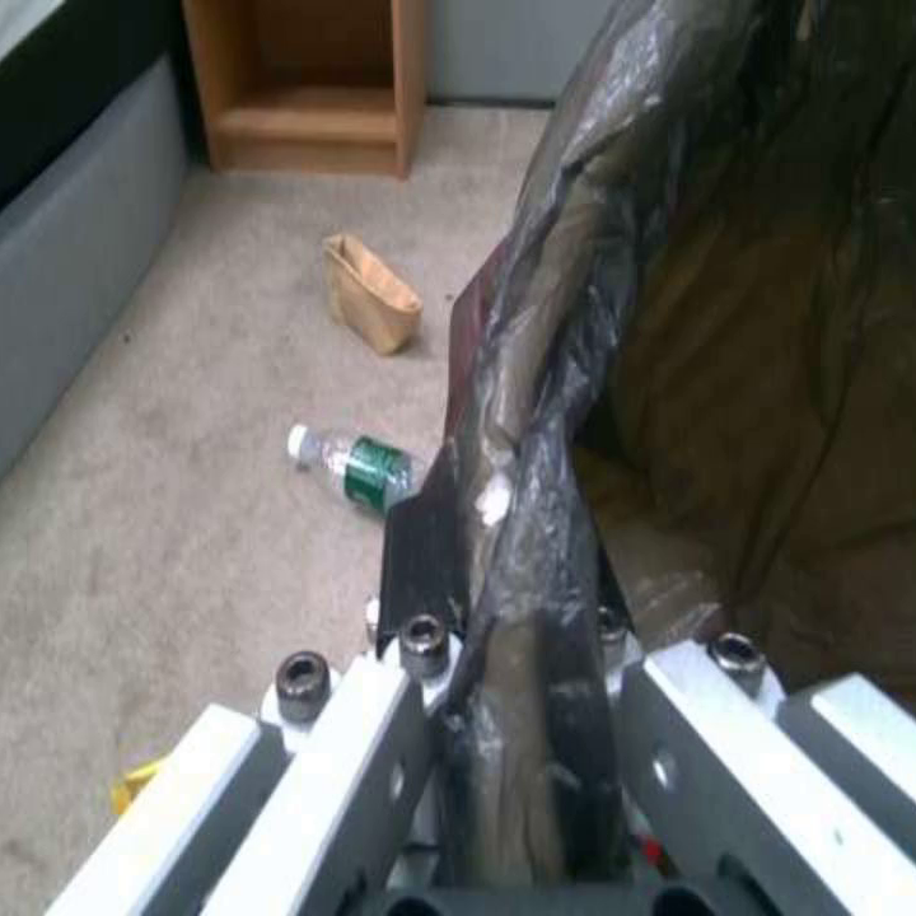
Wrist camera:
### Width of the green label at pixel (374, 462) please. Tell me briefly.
5.1 cm wide.

